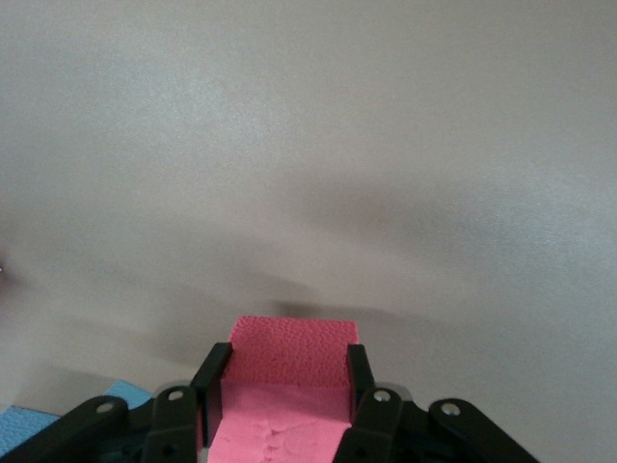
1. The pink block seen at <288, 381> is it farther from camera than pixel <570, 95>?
nope
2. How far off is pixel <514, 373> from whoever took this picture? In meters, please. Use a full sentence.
From where the picture was taken, pixel <514, 373> is about 0.232 meters away.
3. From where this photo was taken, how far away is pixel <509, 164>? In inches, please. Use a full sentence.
The estimated depth of pixel <509, 164> from the camera is 8.2 inches.
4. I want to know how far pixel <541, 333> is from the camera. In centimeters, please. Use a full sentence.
From the viewpoint of this photo, pixel <541, 333> is 22.6 centimeters away.
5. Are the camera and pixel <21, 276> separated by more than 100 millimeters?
yep
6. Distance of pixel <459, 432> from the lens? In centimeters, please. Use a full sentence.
Looking through the camera, pixel <459, 432> is about 9.7 centimeters away.
